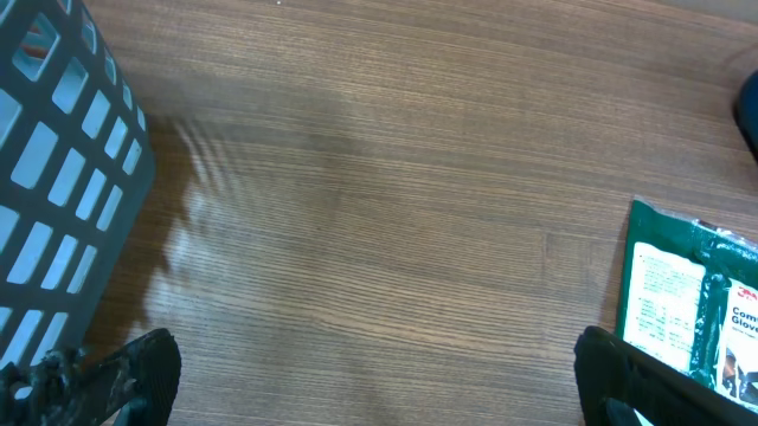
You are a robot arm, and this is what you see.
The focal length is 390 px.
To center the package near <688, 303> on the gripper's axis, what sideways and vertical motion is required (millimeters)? Go 239 mm to the right and 119 mm down.
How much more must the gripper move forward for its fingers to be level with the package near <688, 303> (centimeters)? About 16.4 cm, forward only.
